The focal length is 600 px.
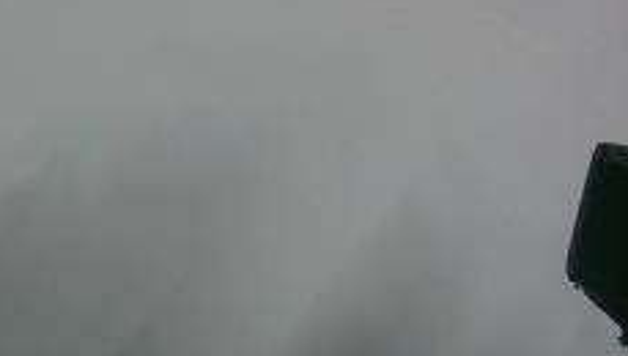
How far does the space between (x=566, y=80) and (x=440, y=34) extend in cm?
3.9

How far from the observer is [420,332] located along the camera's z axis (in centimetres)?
14.2

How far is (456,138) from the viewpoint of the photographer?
6.76 inches

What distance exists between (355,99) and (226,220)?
0.053 meters

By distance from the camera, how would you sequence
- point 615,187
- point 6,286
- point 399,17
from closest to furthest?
point 615,187 < point 6,286 < point 399,17

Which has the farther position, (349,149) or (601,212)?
(349,149)

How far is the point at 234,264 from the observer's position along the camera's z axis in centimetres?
14.0

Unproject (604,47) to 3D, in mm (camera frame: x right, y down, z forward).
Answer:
(91, -42, 201)

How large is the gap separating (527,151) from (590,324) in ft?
0.155

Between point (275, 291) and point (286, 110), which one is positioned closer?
point (275, 291)

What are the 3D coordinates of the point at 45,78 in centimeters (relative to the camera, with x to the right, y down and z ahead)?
(-7.5, -2.8, 15.6)

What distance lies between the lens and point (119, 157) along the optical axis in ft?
0.486

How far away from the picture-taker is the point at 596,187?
0.091 metres

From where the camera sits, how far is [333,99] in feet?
0.558

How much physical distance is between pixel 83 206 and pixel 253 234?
42 millimetres

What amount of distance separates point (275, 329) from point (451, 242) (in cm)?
5.0

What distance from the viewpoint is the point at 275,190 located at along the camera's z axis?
0.501ft

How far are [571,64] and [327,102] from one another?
0.263 ft

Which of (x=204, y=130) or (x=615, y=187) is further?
(x=204, y=130)

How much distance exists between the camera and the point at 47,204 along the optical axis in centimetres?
13.8

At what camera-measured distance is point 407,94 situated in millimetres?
176

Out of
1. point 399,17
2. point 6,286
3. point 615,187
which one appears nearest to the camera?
point 615,187

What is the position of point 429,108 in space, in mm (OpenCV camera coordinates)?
(32, -20, 175)
